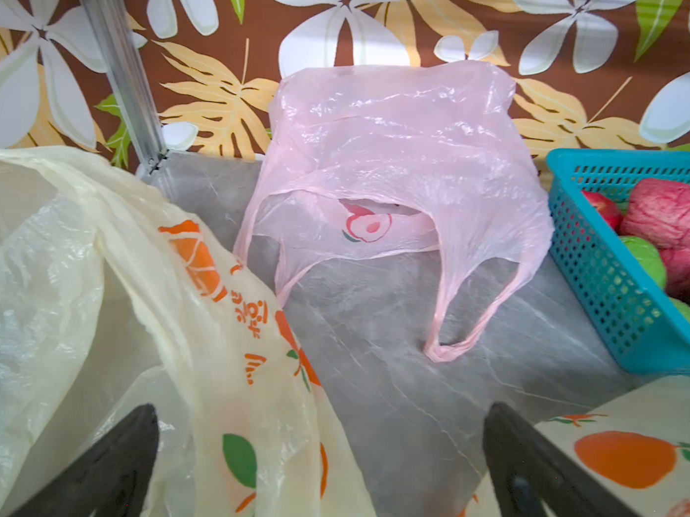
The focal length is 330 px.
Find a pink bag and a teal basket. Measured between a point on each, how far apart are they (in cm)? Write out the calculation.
Pink bag: pixel (398, 167), depth ≈ 38.6 cm
Teal basket: pixel (652, 340), depth ≈ 29.5 cm
Offset across the image ≈ 26.1 cm
Depth offset = 38.6 − 29.5 = 9.1 cm
Total distance = √(offset across the image² + depth offset²) = √(26.1² + 9.1²) = 27.6 cm
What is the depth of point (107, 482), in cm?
7.4
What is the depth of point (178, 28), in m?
0.461
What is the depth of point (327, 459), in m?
0.231
